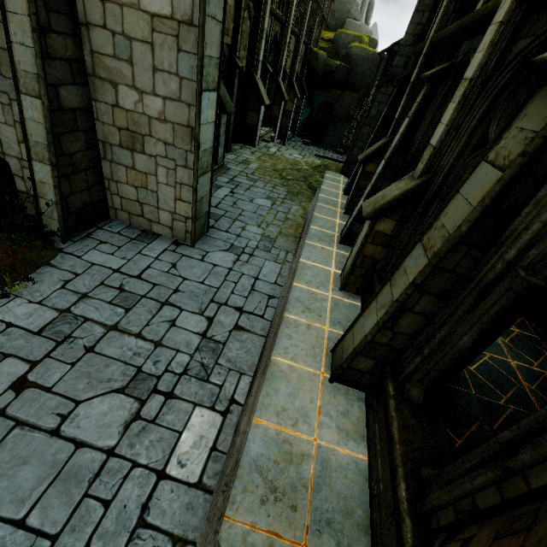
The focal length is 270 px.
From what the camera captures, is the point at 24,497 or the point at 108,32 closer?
the point at 24,497

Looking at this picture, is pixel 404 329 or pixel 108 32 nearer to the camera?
pixel 404 329

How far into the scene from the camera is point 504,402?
14.4ft

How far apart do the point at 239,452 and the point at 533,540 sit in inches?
117

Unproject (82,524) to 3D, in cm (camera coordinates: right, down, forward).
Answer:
(-207, 272, 297)

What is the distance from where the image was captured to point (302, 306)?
604 centimetres

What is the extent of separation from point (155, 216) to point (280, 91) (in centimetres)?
1801

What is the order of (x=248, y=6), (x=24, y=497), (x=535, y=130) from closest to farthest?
(x=535, y=130)
(x=24, y=497)
(x=248, y=6)

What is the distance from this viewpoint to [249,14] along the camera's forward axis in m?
13.1

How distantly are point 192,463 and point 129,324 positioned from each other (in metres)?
2.69

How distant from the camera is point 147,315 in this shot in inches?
210

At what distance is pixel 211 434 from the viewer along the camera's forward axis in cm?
393

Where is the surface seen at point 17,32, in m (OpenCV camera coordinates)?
(-4.33, -4.07, 4.63)

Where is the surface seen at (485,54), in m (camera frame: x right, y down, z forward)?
(3.12, -3.23, 4.02)

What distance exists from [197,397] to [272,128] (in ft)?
72.4

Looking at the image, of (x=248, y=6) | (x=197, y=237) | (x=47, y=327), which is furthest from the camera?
(x=248, y=6)

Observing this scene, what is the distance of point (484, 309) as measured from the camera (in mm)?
2898

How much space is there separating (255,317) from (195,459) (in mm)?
2793

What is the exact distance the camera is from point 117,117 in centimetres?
604

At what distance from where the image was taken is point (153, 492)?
130 inches

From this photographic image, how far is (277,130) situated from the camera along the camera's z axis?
72.7 ft

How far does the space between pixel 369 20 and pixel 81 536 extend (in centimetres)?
5862
